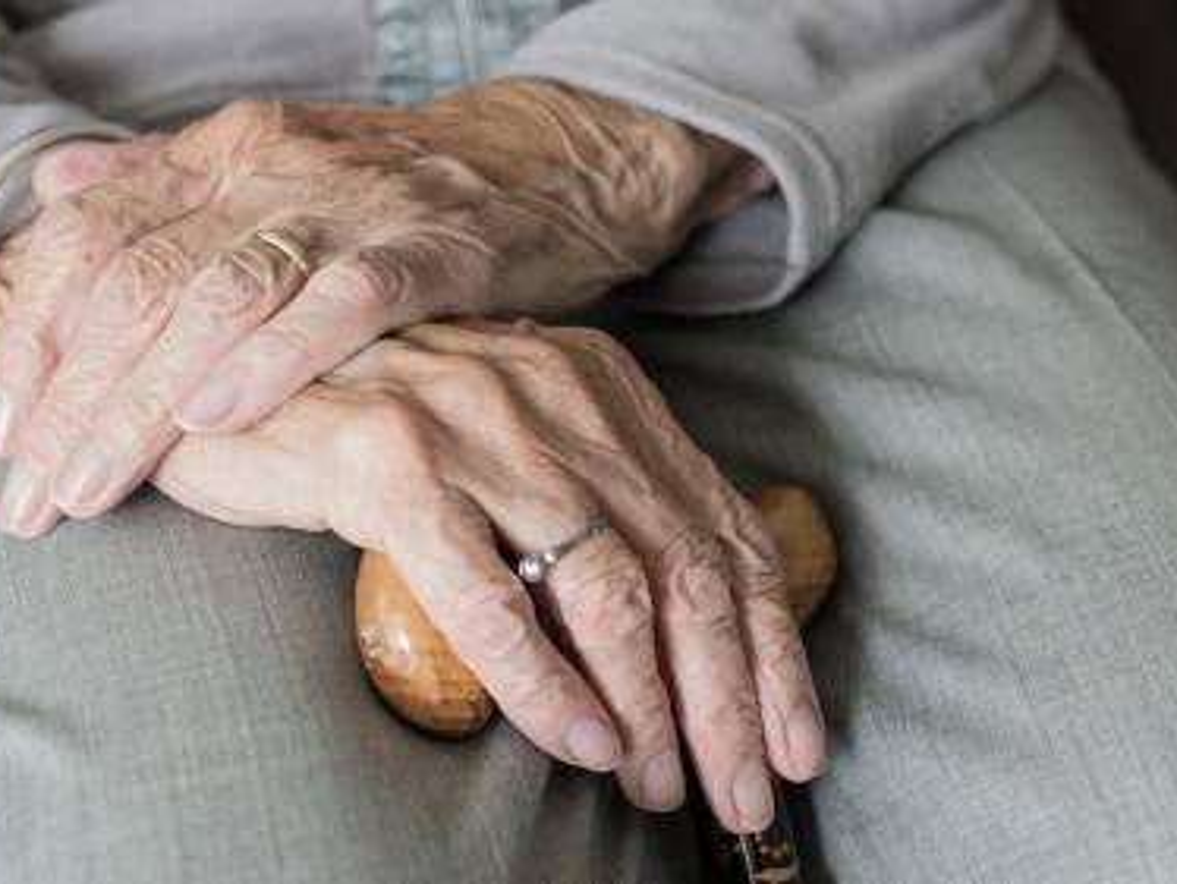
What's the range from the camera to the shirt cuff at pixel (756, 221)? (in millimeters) 783
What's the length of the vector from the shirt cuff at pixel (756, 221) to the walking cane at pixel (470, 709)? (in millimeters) 197
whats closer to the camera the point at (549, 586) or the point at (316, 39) point at (549, 586)
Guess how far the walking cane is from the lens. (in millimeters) 654
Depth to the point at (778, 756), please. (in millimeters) 672
